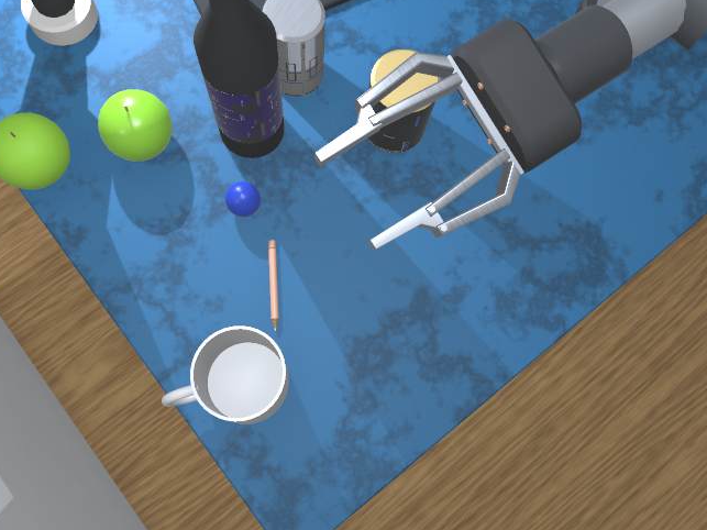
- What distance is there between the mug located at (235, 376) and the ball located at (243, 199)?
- Approximately 191 millimetres
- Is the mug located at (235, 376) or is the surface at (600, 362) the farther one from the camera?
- The surface at (600, 362)
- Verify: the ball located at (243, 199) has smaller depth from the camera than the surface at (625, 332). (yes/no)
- Yes
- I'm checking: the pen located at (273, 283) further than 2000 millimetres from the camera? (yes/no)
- No
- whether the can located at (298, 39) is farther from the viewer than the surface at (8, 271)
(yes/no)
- No
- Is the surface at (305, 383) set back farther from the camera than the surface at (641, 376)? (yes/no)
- No
